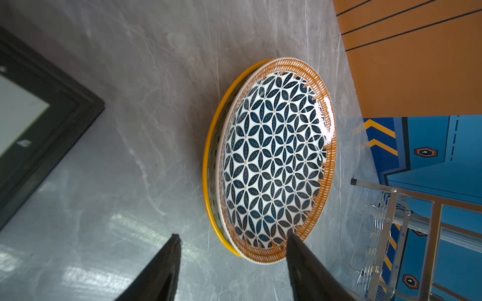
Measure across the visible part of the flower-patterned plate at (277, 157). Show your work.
Physical size ≈ 19.1 cm
Edges: (261, 263), (290, 58)
Size in the image = √((290 − 261)² + (263 − 58)²) = 207 px
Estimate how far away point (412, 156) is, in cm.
49.4
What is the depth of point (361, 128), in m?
0.447
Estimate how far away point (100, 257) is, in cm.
12.6
